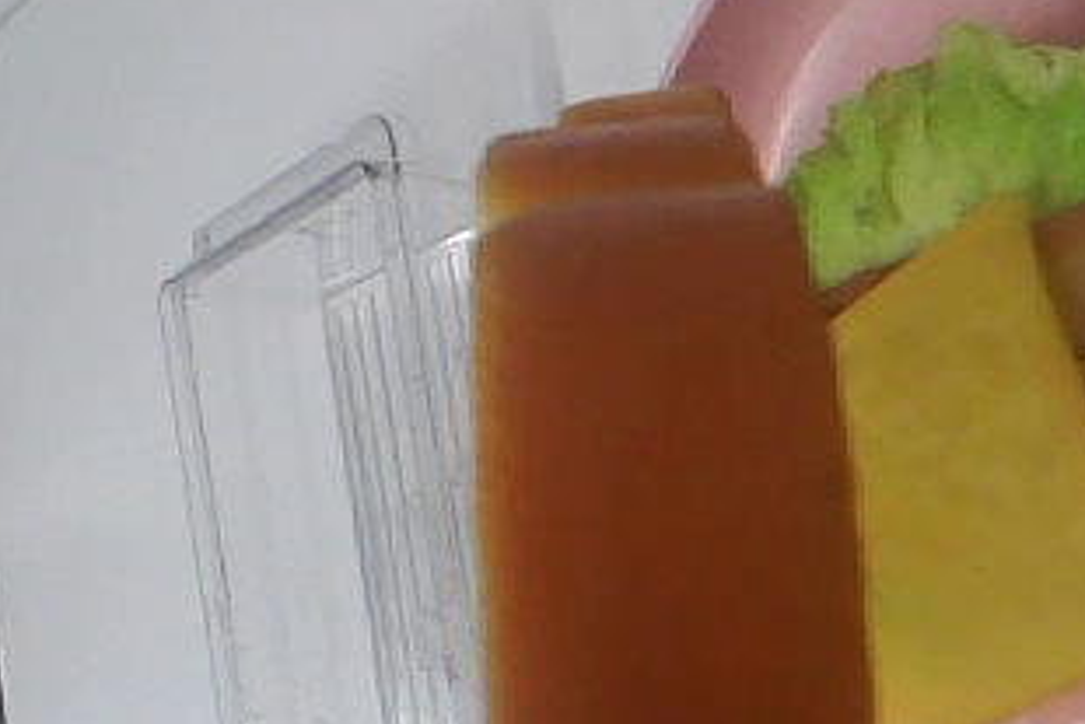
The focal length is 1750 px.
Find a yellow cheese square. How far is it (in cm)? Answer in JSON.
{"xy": [1013, 554], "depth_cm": 29.1}
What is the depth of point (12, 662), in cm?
78.3
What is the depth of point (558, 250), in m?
0.09
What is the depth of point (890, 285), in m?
0.31
